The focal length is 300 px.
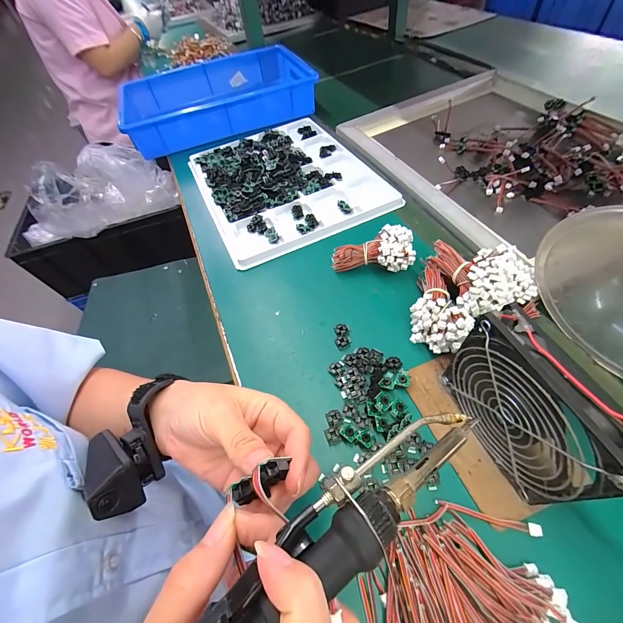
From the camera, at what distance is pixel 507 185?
0.478m

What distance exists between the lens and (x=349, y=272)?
1.322 ft

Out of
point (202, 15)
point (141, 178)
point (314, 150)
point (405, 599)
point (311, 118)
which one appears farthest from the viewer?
point (202, 15)

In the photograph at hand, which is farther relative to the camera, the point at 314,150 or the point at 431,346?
the point at 314,150

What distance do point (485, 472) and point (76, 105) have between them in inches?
62.96

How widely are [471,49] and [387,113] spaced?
1.825 ft

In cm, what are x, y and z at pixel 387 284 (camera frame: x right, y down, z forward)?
(9.8, -3.6, 38.7)

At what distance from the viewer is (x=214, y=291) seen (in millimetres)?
415

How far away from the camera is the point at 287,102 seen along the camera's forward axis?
67.1 centimetres

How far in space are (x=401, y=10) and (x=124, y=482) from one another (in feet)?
4.327

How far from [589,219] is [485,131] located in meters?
0.456

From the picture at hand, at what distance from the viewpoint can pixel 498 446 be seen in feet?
0.811

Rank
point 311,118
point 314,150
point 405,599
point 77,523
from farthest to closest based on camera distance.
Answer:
point 311,118 → point 314,150 → point 405,599 → point 77,523

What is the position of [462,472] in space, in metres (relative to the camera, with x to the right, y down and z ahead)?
(0.131, 0.140, 0.260)

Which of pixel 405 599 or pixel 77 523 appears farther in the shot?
pixel 405 599

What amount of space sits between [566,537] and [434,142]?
629 millimetres

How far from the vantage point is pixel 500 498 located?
0.810ft

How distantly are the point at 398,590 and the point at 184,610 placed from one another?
0.179 metres

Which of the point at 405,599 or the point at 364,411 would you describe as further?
the point at 364,411

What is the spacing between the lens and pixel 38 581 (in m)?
0.156

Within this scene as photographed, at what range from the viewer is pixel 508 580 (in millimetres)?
211

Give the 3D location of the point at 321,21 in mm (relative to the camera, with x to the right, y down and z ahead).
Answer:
(40, -1151, 1184)

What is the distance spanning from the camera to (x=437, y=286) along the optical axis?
34.6 centimetres
